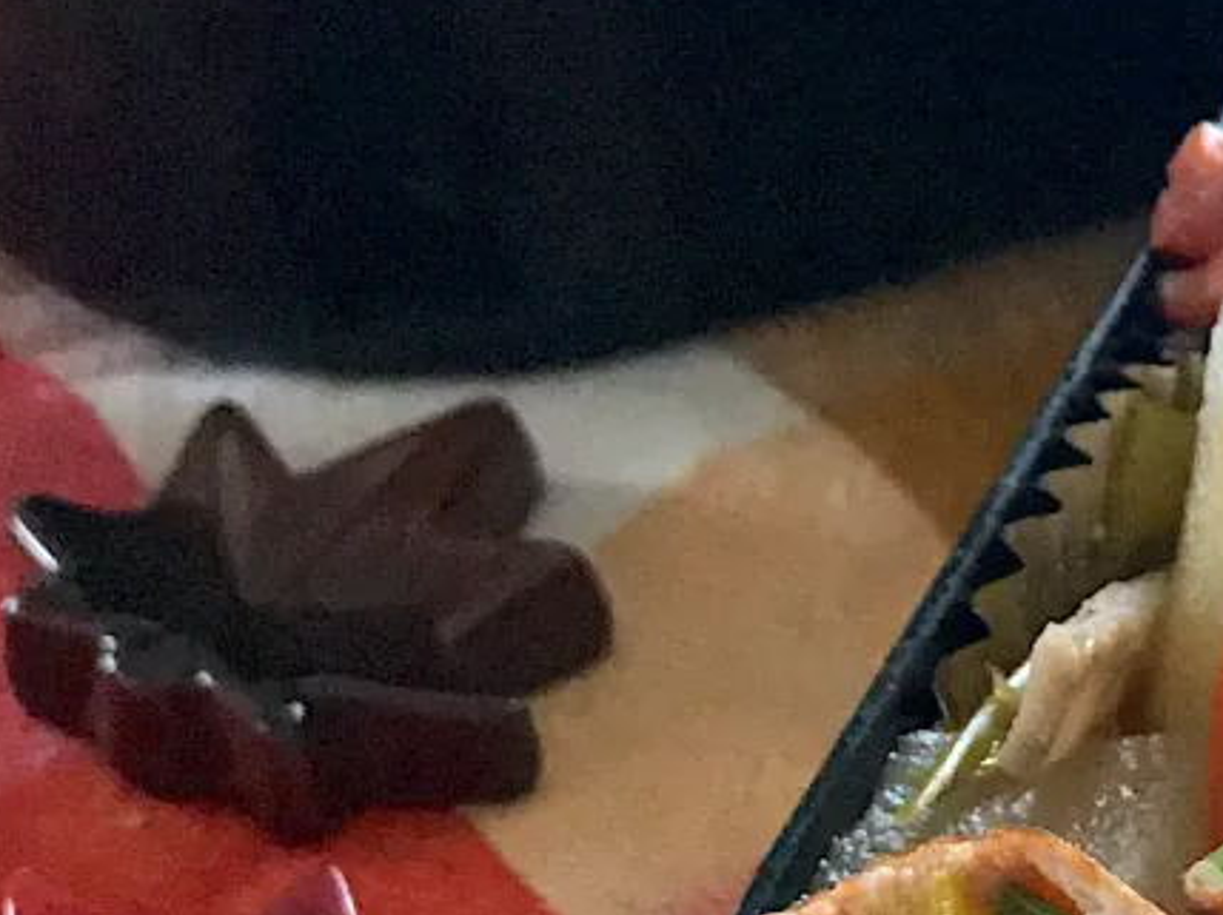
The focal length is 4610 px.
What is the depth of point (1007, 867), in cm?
27.7
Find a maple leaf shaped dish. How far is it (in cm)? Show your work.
Position in the image: (312, 622)
Endpoints: (4, 645), (602, 600)
Span in pixels = √((602 - 4)² + (645 - 600)²) = 600 px
Physical span ≈ 5.2 cm
Distance = focal length × physical span / span in pixels = 4610 × 5.2 / 600 = 40.0 cm
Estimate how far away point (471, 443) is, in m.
0.421
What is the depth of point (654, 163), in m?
0.438
